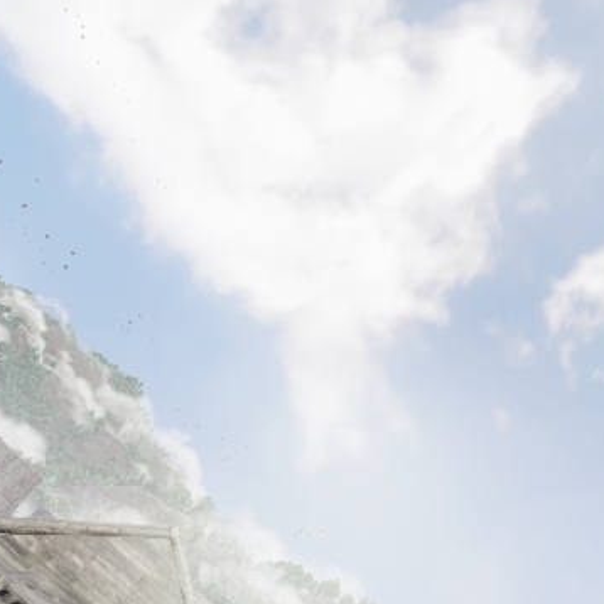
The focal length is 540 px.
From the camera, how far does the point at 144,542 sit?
50.2ft

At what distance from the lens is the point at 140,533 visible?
15.3 m

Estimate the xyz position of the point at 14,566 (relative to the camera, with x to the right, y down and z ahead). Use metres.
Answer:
(-7.43, 7.01, 13.67)

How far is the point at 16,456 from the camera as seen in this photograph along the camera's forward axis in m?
42.5

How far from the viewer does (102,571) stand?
14.6m

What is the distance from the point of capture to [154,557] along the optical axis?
15.1 m

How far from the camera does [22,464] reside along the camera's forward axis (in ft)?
139

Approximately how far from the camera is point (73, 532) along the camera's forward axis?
49.4 feet

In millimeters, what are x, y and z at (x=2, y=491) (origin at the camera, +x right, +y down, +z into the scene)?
(-22590, 14916, 40744)

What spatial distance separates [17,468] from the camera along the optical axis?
42032 mm

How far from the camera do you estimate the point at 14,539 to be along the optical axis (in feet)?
48.4

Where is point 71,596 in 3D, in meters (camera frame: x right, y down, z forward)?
(-6.22, 8.16, 14.12)
